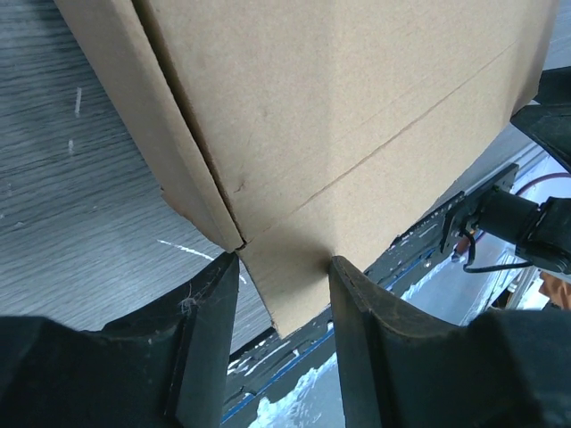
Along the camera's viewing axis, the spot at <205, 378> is 0.09 m out.
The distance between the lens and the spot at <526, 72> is 0.22 m.
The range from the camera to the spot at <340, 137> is 0.12 m.
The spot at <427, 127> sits 0.16 m from the camera.
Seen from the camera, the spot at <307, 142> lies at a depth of 0.11 m.
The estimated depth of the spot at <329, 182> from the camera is 0.13 m.
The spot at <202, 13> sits 0.08 m from the camera.
